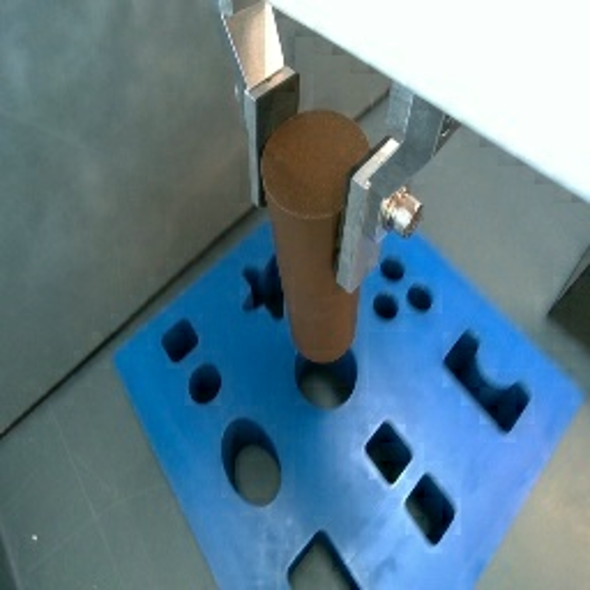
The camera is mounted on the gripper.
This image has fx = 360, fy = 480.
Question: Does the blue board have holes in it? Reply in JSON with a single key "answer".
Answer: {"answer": "yes"}

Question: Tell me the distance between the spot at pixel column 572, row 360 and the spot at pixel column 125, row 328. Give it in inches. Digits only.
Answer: 15.3

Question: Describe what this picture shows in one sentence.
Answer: A metal gripper holds a brown cylinder over a blue board with variously shaped cutouts, resting on a grey surface.

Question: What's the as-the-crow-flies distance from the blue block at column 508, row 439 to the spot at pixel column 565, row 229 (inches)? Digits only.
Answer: 8.8

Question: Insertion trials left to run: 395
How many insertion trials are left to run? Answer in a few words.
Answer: 395 trials

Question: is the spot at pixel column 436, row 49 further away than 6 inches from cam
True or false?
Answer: false

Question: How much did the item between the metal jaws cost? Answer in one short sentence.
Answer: I can't tell its price from the photo.

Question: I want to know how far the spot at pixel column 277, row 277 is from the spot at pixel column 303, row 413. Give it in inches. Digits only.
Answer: 4.0

